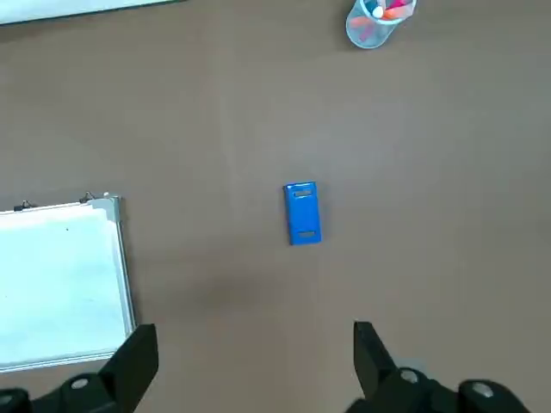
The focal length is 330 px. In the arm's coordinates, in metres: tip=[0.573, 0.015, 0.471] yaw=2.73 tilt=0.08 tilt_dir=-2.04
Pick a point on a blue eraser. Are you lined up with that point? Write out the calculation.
Blue eraser: pixel (301, 195)
Going straight down, the gripper lands at: (271, 229)
Gap right in the picture ≈ 0.053 m
Gap up in the picture ≈ 0.063 m
Picture right, in the arm's axes = (cos(yaw), sin(yaw)) = (cos(2.73), sin(2.73)) = (-0.916, 0.400)
Picture up, in the arm's axes = (-sin(yaw), cos(yaw)) = (-0.400, -0.916)
Move = gap right · picture right + gap up · picture up = 0.053 · (-0.916, 0.400) + 0.063 · (-0.400, -0.916) = (-0.074, -0.037) m
New position = tip + move = (0.573, 0.015) + (-0.074, -0.037) = (0.499, -0.022) m
Distance to move = √((-0.074)² + (-0.037)²) = 0.083 m
Lined up (within 0.02 m)? 0.083 ≥ 0.02, so no
